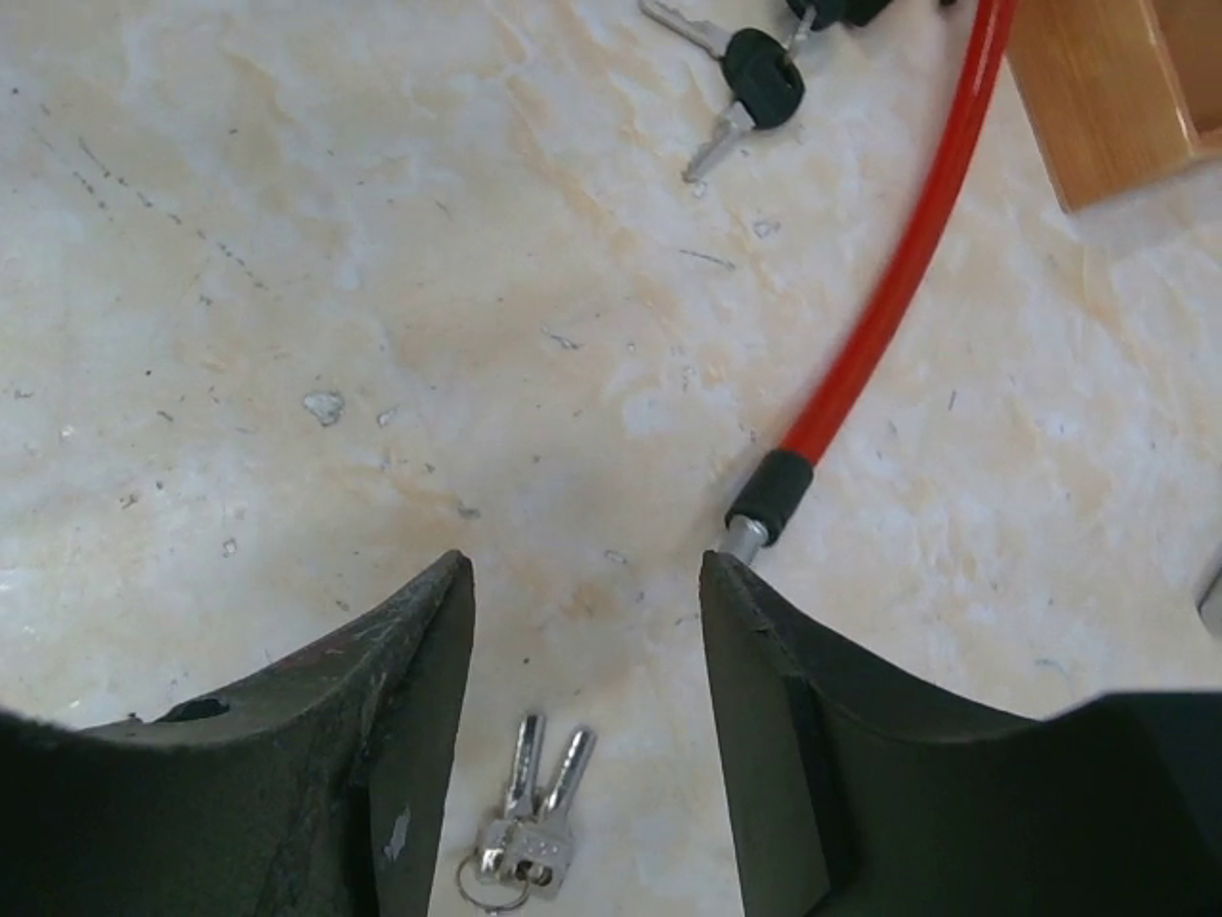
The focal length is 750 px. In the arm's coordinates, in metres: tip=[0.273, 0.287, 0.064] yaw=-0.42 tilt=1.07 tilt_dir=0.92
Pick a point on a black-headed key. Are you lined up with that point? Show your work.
Black-headed key: at (760, 75)
Where the gripper would land if lowered vertically: (514, 568)
Offset right in the image ≈ 0.070 m
Offset up in the image ≈ 0.153 m
Image right, in the arm's axes = (cos(yaw), sin(yaw)) = (cos(-0.42), sin(-0.42)) = (0.913, -0.408)
Image up, in the arm's axes = (-sin(yaw), cos(yaw)) = (0.408, 0.913)
Move = offset right × image right + offset up × image up = 0.070 × (0.913, -0.408) + 0.153 × (0.408, 0.913) = (0.126, 0.111) m
Target = tip + move = (0.273, 0.287) + (0.126, 0.111) = (0.399, 0.398) m
Distance to move = √(0.126² + 0.111²) = 0.168 m
Lined up (within 0.02 m)? 0.168 ≥ 0.02, so no
